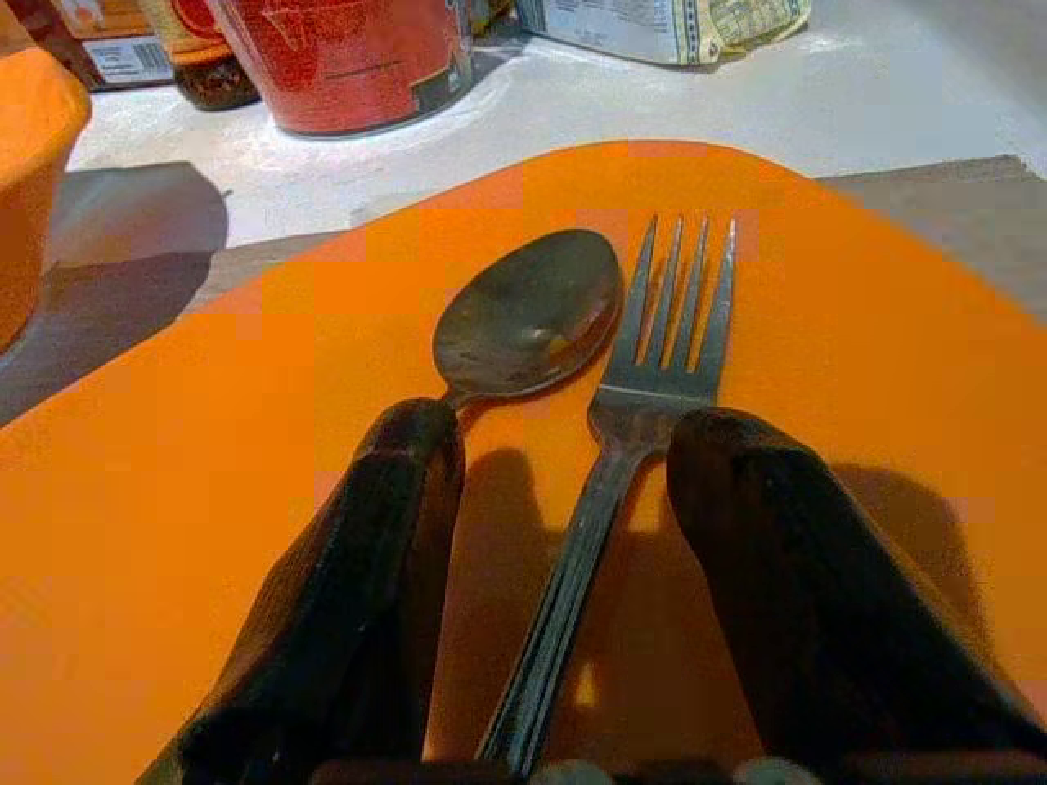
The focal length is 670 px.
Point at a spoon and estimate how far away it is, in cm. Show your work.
Location: (527, 314)
Edge pixels: (434, 364), (622, 276)
Apparent span = sqrt((622 - 434)**2 + (364 - 276)**2) = 208 px
Physical span ~ 4.6 cm
Depth = focal length * physical span / apparent span = 670 * 4.6 / 208 = 14.8 cm
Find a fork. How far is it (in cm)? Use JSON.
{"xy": [656, 360], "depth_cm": 13.6}
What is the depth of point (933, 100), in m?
0.227
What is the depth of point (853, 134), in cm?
22.2
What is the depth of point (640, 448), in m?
0.120
